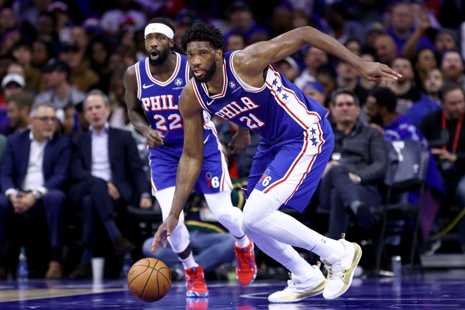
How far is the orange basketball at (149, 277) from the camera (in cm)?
977.7
